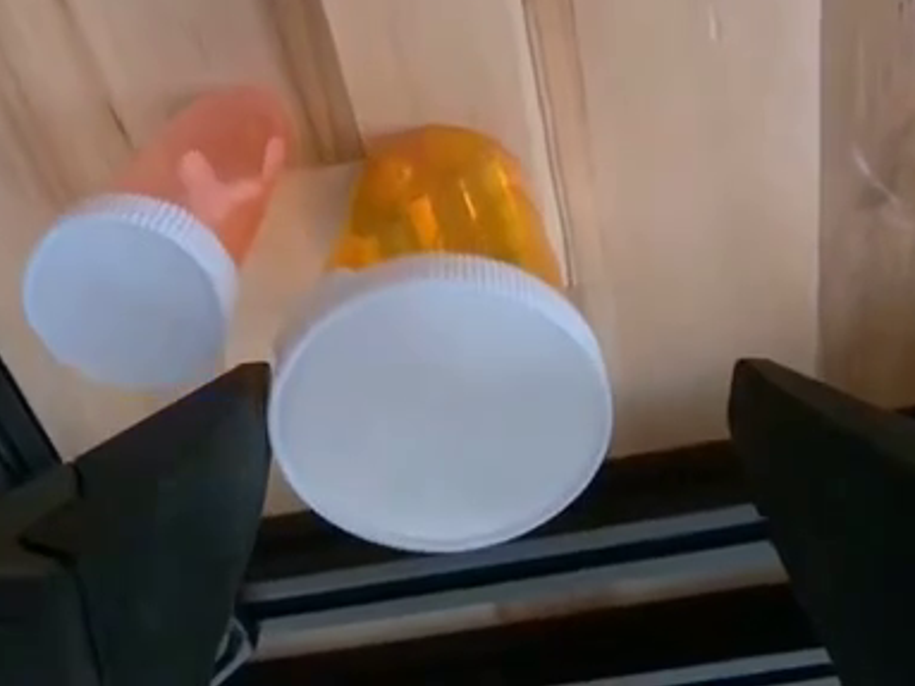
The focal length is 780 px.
Which horizontal direction in the camera image points from the orange bottle seen at <130, 285> toward the cap seen at <438, 414>: right or left?
=> Right
A person faces the camera. To push the orange bottle seen at <130, 285> toward the cap seen at <438, 414>, which way should they slide it, their left or right?
=> Left
A scanner reads this picture one horizontal line at a time, beginning with the top line. Which of the orange bottle seen at <130, 285> or the cap seen at <438, 414> does it reach first?
=> The orange bottle
